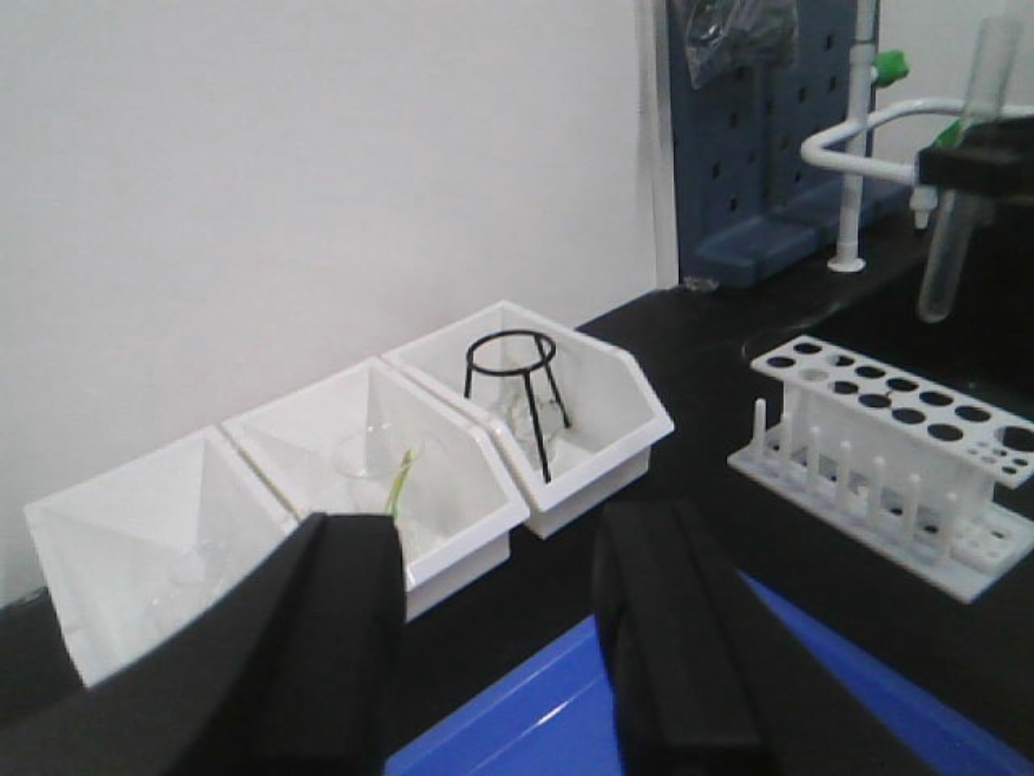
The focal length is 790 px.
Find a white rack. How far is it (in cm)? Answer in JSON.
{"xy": [889, 453], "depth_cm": 60.8}
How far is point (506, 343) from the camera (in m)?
0.749
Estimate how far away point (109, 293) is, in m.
0.664
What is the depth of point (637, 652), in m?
0.087
